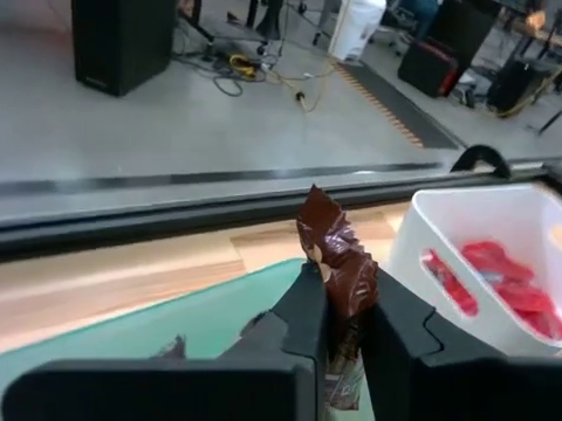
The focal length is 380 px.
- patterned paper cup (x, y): not in this picture
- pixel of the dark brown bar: 340,263
